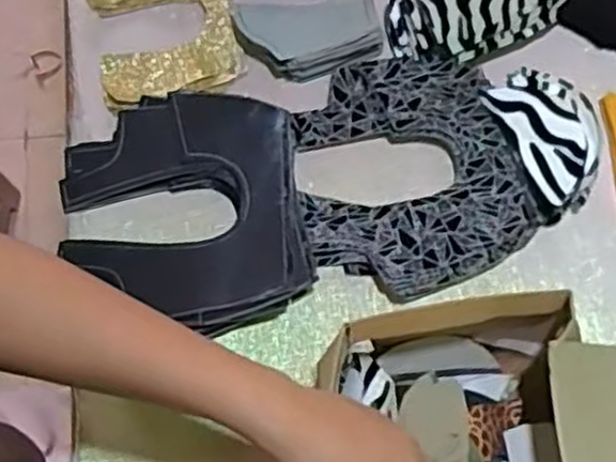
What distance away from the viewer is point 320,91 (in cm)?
68.0

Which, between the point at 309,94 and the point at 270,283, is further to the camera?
the point at 309,94

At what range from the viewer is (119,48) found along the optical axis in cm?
68.1

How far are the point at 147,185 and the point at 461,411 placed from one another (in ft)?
0.98

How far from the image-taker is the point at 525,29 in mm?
692

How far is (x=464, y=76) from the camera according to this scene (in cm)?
67.5

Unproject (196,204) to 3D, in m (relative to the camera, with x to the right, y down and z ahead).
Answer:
(-0.093, -0.022, 0.649)

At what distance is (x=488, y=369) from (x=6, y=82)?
117.6cm

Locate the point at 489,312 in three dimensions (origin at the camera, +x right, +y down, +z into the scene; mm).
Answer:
(119, 54, 530)

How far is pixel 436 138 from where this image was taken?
660 millimetres

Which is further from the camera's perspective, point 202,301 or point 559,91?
point 559,91

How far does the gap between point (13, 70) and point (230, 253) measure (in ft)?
3.44

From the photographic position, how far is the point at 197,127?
63.3 cm

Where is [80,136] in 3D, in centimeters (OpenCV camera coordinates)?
(-18.9, -7.9, 64.1)

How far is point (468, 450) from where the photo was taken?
0.56 meters

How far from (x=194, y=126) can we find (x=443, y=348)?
0.853 ft

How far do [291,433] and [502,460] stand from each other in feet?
0.72

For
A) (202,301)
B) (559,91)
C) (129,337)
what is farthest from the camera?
(559,91)

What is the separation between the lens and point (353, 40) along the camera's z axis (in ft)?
2.23

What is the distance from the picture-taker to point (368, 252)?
2.013 feet

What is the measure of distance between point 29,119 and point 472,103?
101.2cm

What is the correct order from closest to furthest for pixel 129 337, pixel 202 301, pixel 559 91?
pixel 129 337 < pixel 202 301 < pixel 559 91
